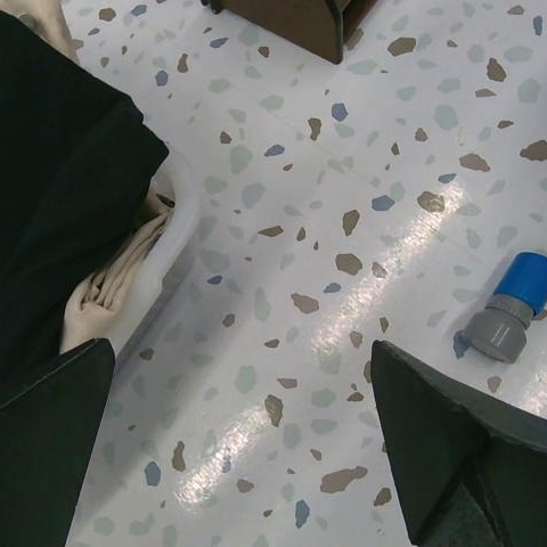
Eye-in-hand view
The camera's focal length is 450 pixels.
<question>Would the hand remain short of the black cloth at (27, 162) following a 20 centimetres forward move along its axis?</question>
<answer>no</answer>
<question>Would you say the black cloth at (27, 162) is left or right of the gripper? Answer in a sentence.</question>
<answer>With respect to the fingers, the black cloth at (27, 162) is located on the left.</answer>
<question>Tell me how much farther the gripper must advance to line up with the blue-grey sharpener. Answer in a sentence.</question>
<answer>Projected onto the approach axis, the distance from the fingertips to the blue-grey sharpener comes to 6.4 centimetres.</answer>
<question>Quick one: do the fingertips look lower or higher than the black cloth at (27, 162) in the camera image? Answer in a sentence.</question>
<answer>In the camera image, the fingertips appear lower than the black cloth at (27, 162).</answer>
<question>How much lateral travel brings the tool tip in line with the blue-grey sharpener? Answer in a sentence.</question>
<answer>Lining my fingers up with the blue-grey sharpener takes a sideways move of 14.0 centimetres right.</answer>
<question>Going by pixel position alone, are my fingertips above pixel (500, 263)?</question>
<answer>No.</answer>
